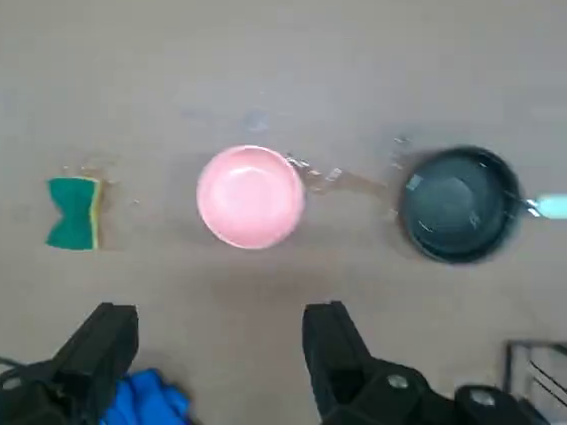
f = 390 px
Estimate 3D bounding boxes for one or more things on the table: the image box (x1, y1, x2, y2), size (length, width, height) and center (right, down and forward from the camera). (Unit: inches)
1. pink bowl: [196, 145, 304, 249], [5.6, 5.3, 1.6], [-1.8, -0.9, 21.3] in

